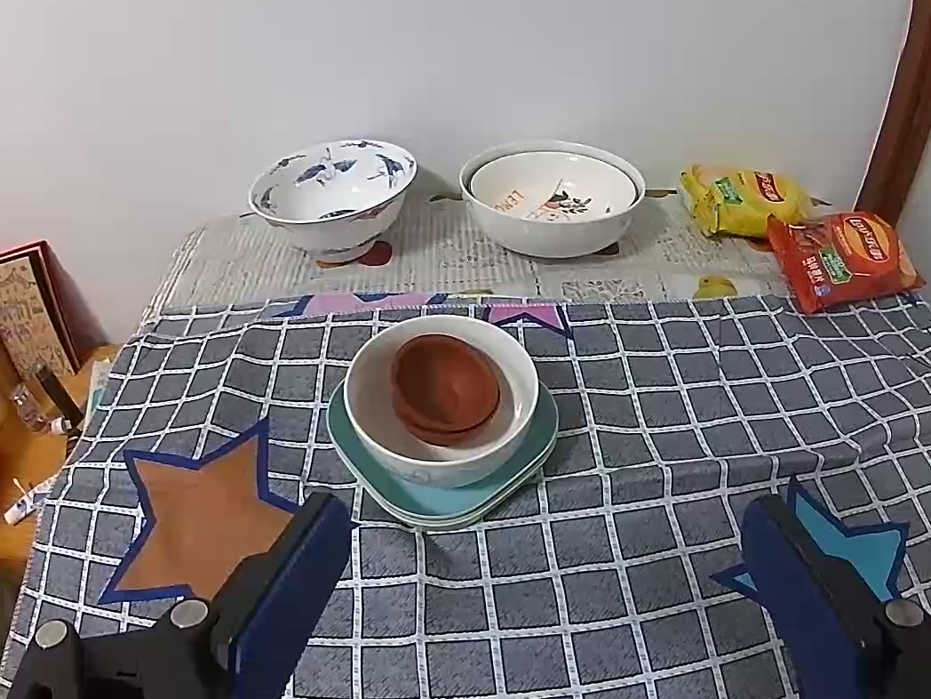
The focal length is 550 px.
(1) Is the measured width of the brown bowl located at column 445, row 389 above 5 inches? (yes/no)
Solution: no
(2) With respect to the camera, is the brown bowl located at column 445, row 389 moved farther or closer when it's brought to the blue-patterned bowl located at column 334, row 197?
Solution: farther
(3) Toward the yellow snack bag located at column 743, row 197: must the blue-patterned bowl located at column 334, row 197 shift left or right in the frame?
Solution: right
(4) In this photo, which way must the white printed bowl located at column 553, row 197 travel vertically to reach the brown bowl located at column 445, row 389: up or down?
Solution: down
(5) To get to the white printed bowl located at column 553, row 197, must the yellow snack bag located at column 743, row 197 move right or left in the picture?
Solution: left
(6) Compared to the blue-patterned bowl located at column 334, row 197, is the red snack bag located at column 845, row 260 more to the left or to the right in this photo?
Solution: right
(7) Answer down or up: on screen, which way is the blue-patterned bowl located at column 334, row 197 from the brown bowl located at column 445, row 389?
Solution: up
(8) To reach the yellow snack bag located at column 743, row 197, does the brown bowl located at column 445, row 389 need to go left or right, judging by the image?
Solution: right
